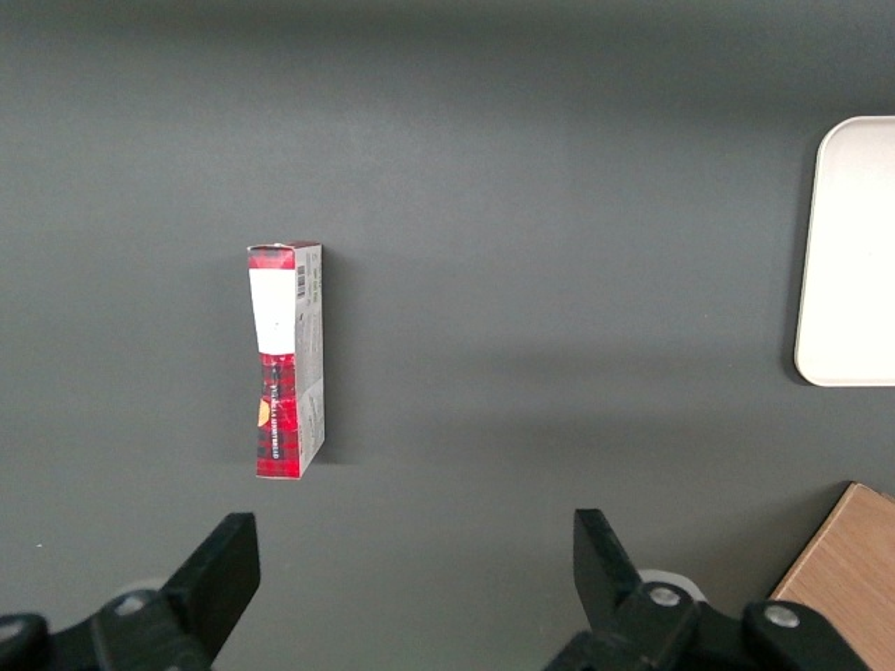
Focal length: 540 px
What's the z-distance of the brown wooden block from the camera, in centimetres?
54.0

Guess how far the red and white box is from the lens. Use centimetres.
43.0

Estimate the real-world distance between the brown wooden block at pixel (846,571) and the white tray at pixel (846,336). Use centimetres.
23.5

